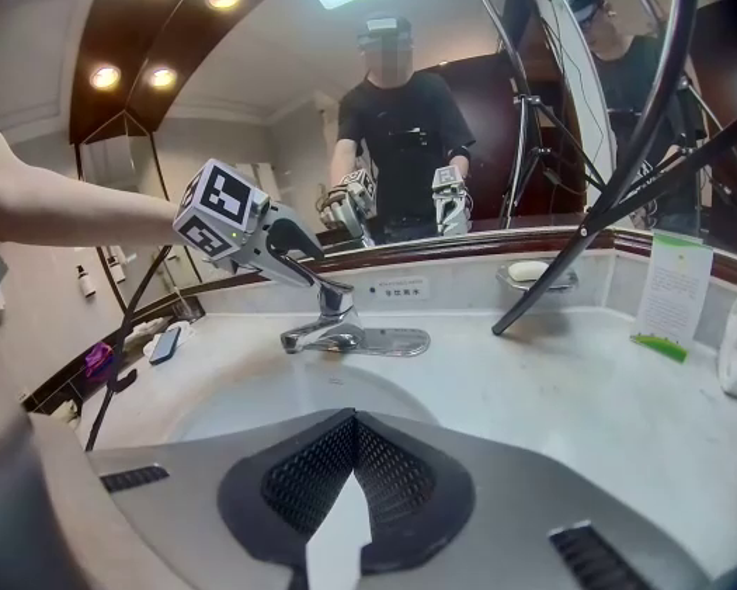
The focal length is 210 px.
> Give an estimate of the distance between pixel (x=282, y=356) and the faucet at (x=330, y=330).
about 15.0 centimetres
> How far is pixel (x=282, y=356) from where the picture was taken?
about 37.1 centimetres
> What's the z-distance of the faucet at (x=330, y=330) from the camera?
about 28.9 centimetres
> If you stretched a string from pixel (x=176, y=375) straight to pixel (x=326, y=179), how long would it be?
about 185.5 centimetres
